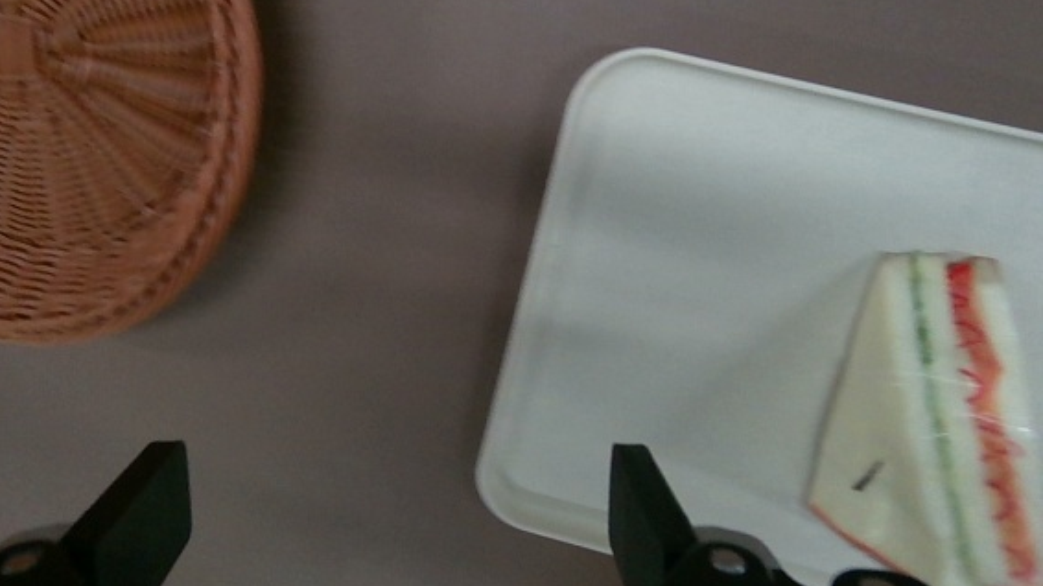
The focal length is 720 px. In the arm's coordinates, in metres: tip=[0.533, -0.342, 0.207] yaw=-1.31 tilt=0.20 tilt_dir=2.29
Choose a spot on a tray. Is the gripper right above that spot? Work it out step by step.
Tray: pixel (695, 251)
Where the gripper would land: (504, 226)
Offset right in the picture ≈ 0.094 m
Offset up in the picture ≈ -0.009 m
Picture right, in the arm's axes = (cos(yaw), sin(yaw)) = (cos(-1.31), sin(-1.31)) = (0.258, -0.966)
Picture up, in the arm's axes = (-sin(yaw), cos(yaw)) = (0.966, 0.258)
Move = offset right · picture right + offset up · picture up = 0.094 · (0.258, -0.966) + (-0.009) · (0.966, 0.258) = (0.016, -0.093) m
Target = tip + move = (0.533, -0.342) + (0.016, -0.093) = (0.549, -0.435) m
Length of the move = √(0.016² + (-0.093)²) = 0.094 m
Lined up (within 0.02 m)? 0.094 ≥ 0.02, so no
